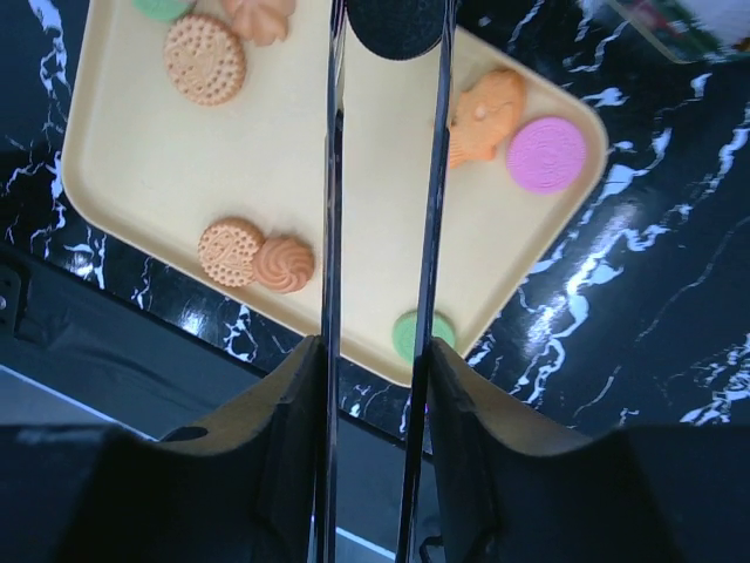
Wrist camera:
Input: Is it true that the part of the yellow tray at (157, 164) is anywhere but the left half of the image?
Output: No
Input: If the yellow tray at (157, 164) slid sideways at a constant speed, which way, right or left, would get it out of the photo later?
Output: Right
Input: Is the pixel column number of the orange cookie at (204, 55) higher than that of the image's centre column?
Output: No
